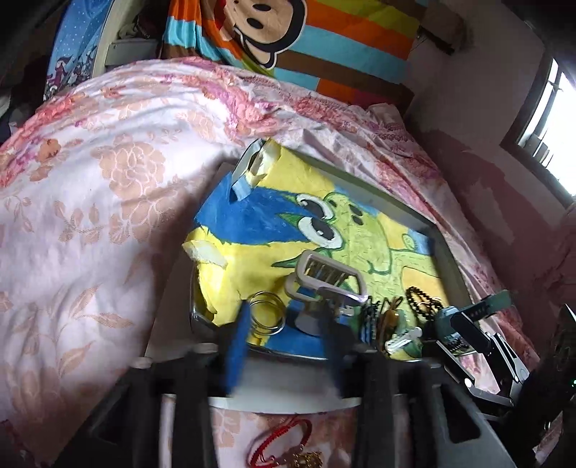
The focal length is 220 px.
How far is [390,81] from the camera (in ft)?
3.347

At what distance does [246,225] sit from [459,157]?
1345 millimetres

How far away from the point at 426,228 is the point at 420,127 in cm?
139.9

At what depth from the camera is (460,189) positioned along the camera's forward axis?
0.879 m

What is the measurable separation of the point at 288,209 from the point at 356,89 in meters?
1.369

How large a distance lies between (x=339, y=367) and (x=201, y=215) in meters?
0.117

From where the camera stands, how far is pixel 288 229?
0.229 m

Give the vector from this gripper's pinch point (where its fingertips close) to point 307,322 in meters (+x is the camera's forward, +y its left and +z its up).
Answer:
(0.029, -0.017, -0.019)

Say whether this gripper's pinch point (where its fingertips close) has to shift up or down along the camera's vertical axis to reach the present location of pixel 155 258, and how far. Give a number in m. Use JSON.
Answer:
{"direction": "up", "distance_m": 0.030}

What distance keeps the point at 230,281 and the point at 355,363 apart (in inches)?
4.50

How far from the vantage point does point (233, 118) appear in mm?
393

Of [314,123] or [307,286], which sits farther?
[314,123]

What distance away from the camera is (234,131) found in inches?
15.57

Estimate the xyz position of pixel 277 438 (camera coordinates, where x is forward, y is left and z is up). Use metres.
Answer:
(0.118, 0.006, -0.136)

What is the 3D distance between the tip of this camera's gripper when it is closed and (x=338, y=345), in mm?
52

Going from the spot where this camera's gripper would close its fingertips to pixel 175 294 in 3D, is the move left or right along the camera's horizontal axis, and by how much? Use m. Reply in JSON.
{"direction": "left", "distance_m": 0.076}

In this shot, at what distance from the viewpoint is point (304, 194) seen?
28.2 centimetres

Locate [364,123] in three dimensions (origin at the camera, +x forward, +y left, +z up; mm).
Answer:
(999, -430, 690)

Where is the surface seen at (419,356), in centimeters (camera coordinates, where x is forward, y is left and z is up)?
(18.0, -14.1, -11.0)

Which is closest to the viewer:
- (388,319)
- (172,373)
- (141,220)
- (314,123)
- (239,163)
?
(172,373)

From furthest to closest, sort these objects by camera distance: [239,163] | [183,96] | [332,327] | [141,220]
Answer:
[183,96], [239,163], [141,220], [332,327]

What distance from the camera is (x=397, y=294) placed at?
0.754ft

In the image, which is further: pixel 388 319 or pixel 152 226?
pixel 388 319

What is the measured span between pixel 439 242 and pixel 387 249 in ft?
0.492

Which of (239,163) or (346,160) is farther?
(346,160)

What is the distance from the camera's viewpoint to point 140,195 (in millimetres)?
148

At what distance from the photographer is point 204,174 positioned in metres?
0.219
